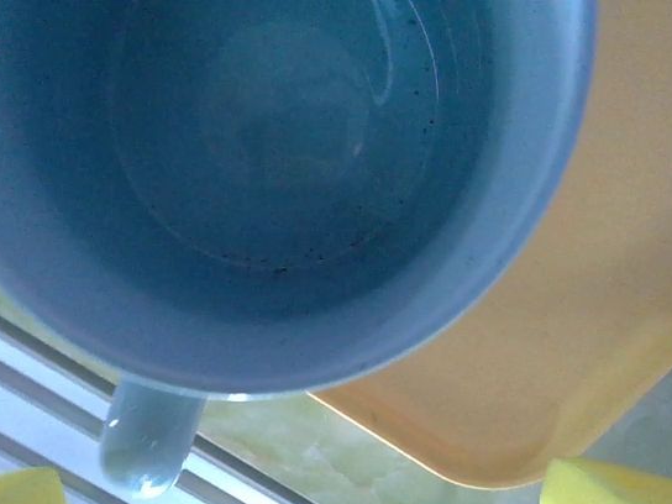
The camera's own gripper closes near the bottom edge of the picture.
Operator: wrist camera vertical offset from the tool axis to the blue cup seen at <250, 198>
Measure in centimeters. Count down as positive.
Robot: -3.8
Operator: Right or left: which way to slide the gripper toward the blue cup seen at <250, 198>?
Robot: left
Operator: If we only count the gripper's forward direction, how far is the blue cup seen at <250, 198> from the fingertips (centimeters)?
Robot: 7.6
